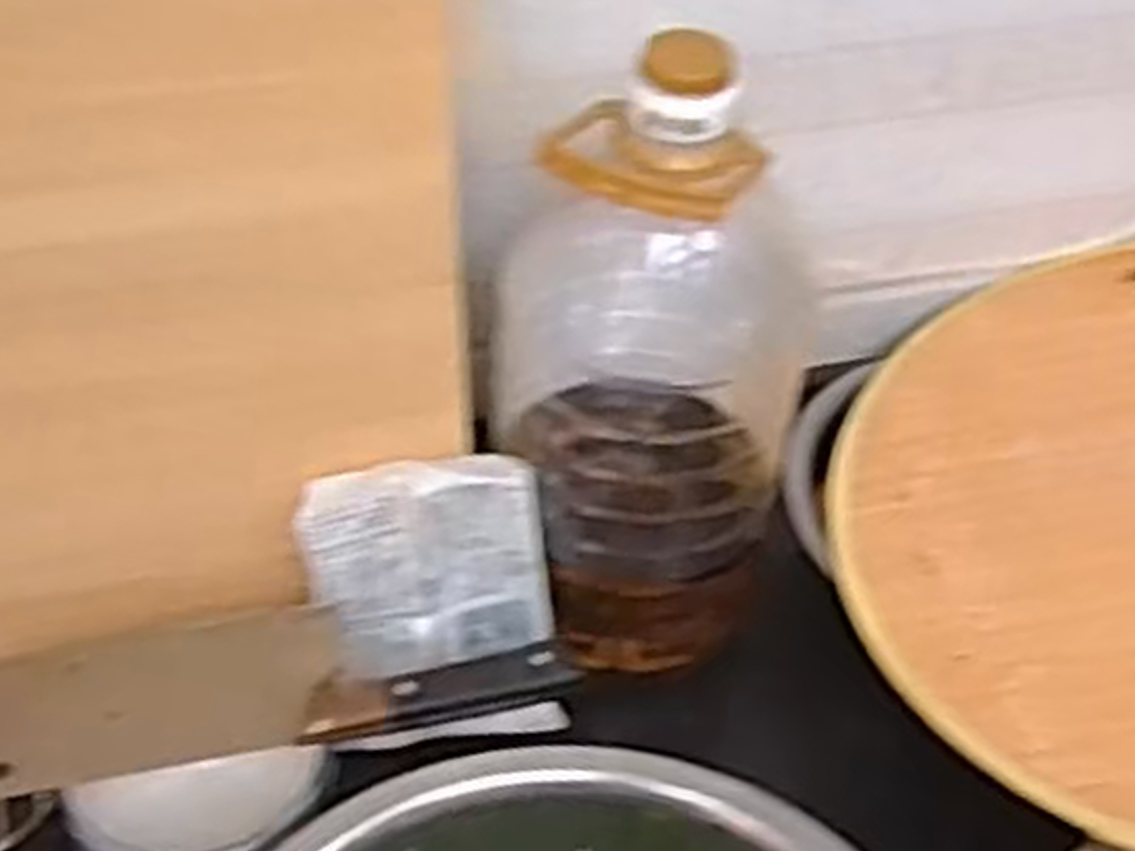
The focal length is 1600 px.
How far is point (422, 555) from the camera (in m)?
0.822
